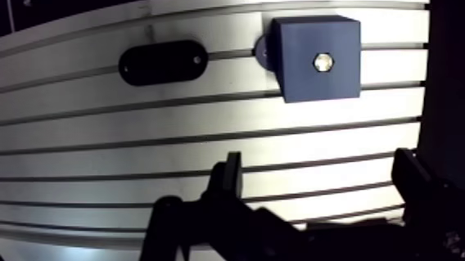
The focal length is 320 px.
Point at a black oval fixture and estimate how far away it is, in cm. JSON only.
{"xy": [167, 62], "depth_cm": 33.0}
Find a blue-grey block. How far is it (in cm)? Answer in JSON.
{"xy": [304, 37], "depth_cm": 26.9}
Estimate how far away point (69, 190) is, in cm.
40.3
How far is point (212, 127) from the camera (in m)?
0.375
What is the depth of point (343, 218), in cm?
44.8
